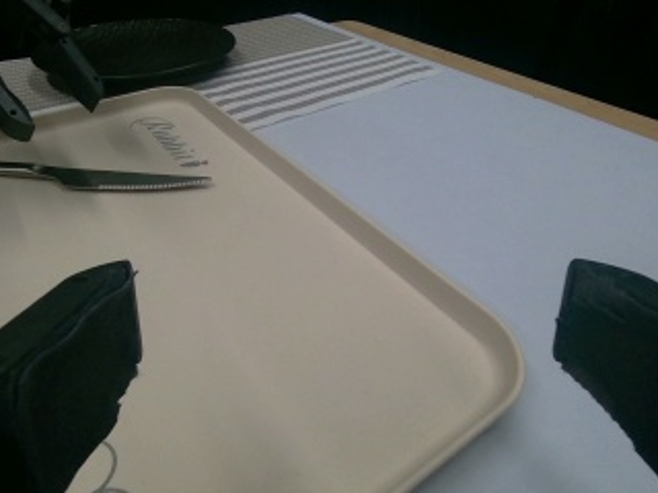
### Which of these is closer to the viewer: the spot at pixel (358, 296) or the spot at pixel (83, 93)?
the spot at pixel (358, 296)

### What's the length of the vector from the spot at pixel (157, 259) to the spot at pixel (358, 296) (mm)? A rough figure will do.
113 mm

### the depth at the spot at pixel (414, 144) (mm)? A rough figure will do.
361 mm

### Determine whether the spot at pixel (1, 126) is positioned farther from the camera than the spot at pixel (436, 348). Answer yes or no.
yes

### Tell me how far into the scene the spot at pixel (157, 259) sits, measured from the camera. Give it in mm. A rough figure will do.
244 mm

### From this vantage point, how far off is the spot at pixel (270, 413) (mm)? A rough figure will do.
179 mm

